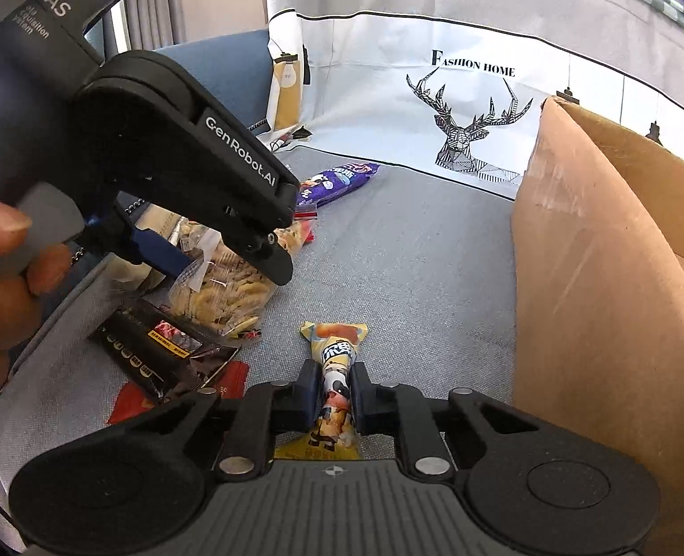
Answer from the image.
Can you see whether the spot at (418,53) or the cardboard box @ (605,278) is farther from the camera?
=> the spot at (418,53)
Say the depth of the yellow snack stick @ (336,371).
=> 123 mm
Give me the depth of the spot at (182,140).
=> 81 mm
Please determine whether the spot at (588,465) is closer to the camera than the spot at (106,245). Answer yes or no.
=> yes
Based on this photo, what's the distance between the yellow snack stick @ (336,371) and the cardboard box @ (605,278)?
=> 112 mm
